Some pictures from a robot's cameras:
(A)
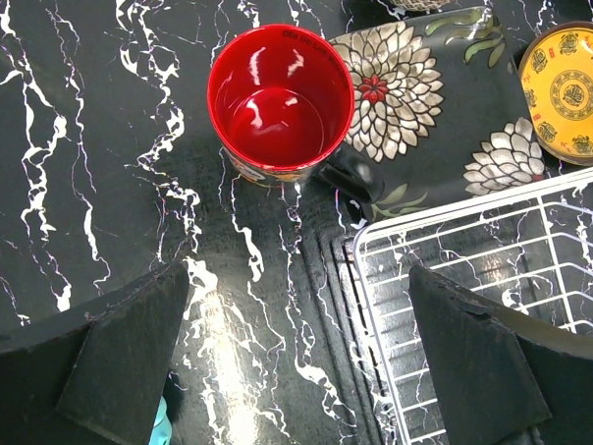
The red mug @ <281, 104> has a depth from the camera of 36.6 centimetres.
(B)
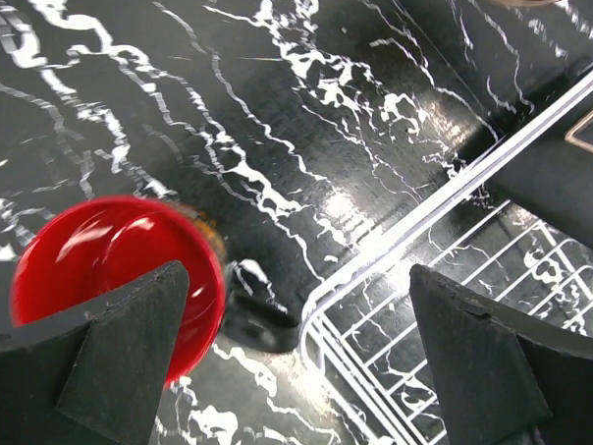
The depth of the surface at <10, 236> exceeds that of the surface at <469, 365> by 19.5 centimetres.
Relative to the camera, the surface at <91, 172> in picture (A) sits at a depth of 36.1 centimetres.
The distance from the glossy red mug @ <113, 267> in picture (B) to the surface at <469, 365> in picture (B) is 26.5 centimetres.
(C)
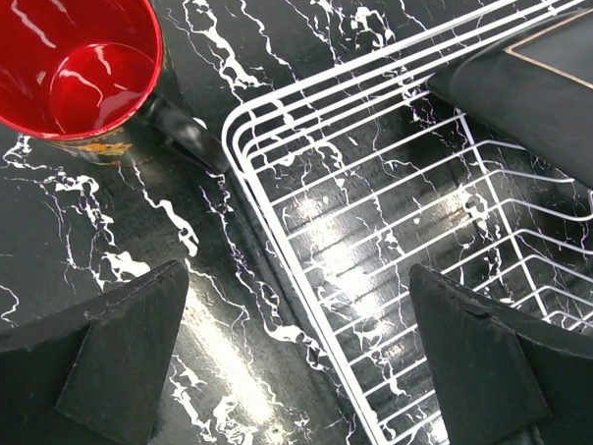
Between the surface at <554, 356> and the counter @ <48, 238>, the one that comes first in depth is the surface at <554, 356>.
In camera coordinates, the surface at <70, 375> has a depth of 7.3 centimetres.
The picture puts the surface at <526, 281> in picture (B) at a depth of 34.3 centimetres.
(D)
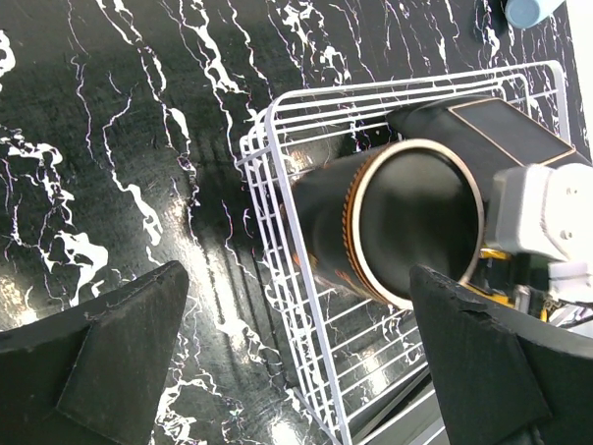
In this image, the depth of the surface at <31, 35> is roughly 27.1 centimetres.
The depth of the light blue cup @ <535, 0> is 52.4 centimetres.
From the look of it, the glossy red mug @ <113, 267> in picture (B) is 29.0 centimetres from the camera.
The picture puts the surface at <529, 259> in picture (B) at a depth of 34.3 centimetres.
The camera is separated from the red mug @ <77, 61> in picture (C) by 29.3 centimetres.
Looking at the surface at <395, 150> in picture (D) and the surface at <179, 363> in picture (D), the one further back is the surface at <179, 363> in picture (D).
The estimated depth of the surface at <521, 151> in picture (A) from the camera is 37.4 centimetres.
